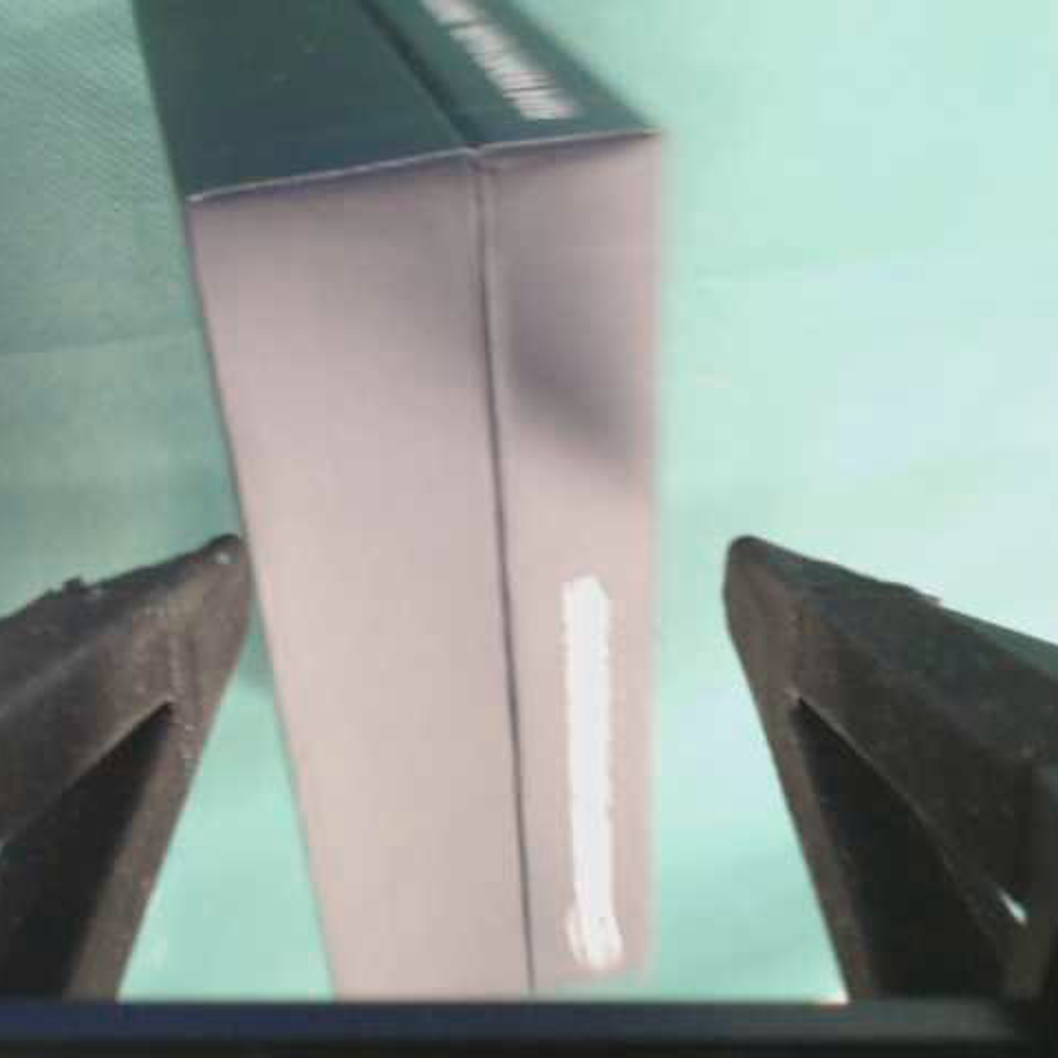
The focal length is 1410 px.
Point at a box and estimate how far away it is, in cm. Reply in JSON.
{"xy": [419, 192], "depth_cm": 15.0}
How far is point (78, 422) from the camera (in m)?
0.26
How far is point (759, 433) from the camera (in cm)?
30.7
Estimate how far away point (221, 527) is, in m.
0.28
